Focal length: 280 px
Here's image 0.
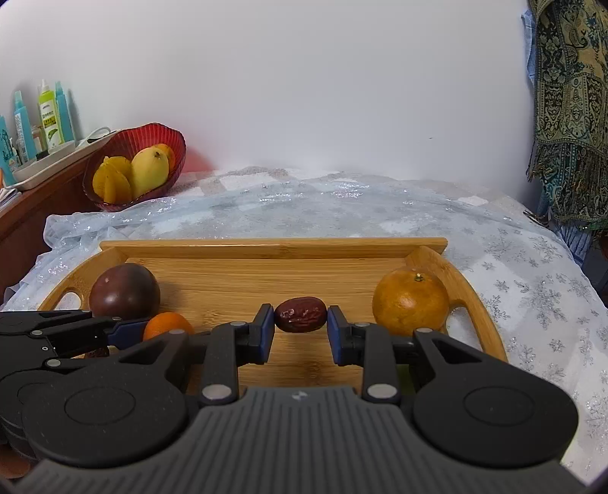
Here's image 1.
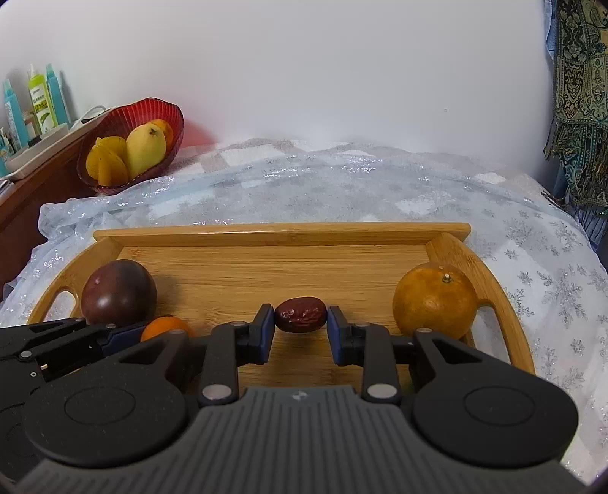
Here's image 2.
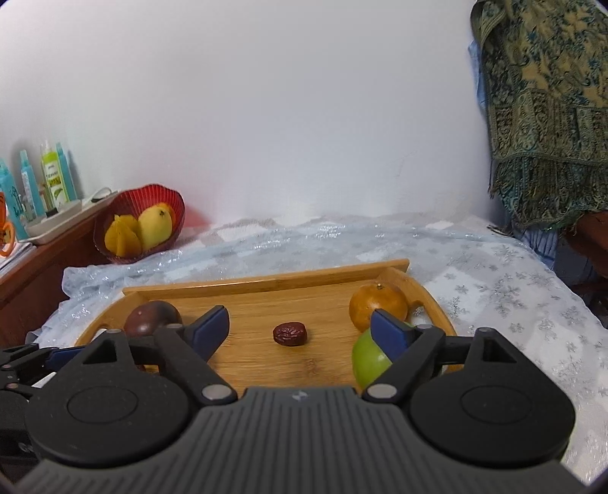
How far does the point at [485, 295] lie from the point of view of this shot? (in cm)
28.2
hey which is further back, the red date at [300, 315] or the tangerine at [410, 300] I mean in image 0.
tangerine
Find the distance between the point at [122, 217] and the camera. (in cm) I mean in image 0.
35.4
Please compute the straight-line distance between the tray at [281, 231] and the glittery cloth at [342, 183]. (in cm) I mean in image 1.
14.2
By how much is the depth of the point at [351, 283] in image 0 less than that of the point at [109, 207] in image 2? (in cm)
31.5
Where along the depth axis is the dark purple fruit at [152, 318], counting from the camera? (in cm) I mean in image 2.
24.0
